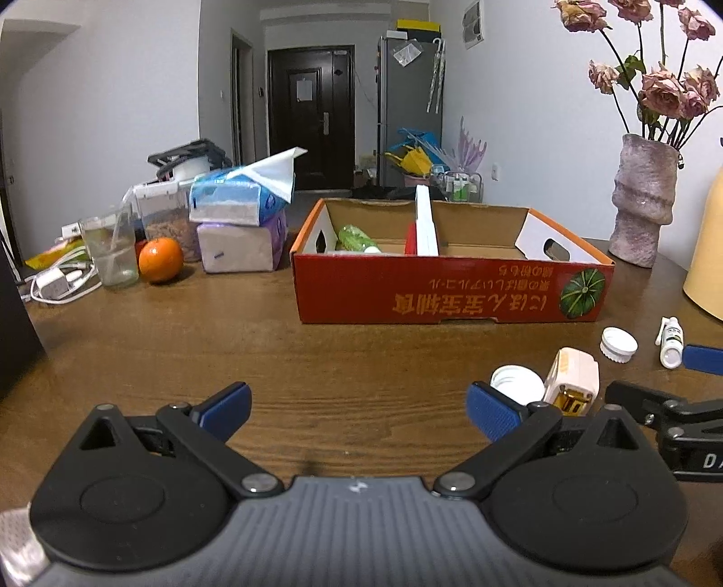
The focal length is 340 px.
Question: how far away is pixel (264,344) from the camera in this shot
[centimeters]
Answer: 28.4cm.

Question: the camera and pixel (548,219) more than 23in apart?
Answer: No.

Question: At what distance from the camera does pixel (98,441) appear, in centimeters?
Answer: 6.8cm.

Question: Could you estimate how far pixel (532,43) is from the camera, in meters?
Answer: 1.029m.

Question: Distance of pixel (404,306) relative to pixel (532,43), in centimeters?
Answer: 155.4cm.

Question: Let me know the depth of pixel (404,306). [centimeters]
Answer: 29.8cm.

